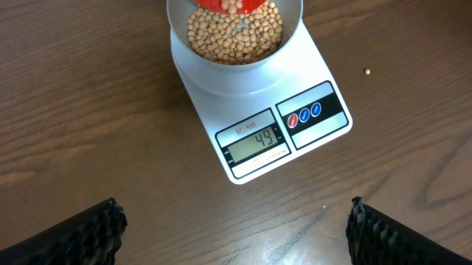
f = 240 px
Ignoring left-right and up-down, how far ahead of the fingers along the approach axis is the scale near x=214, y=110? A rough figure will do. 17 cm
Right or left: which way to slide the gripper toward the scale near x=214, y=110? left
